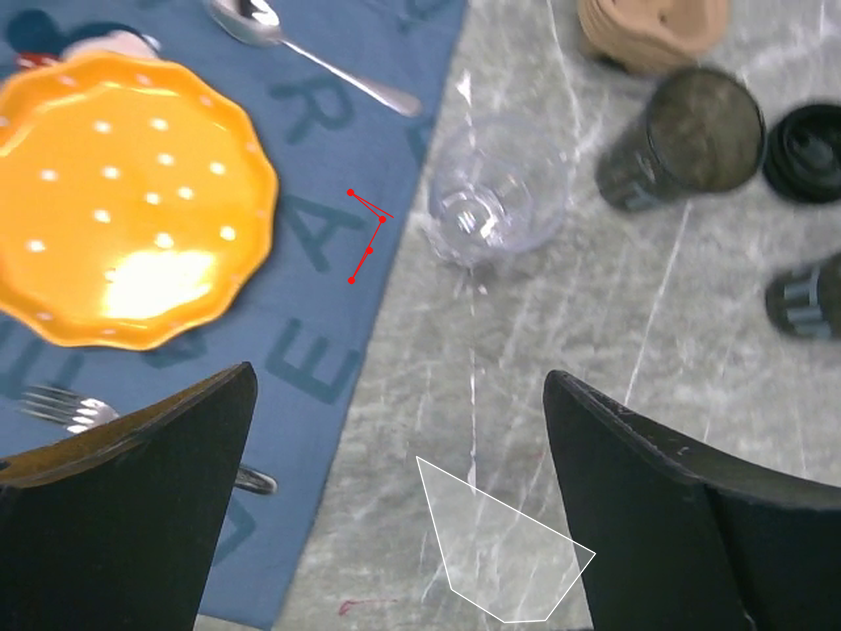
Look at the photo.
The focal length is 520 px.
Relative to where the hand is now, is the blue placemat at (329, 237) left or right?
left
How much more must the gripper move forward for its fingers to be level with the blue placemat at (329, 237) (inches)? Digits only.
7.9
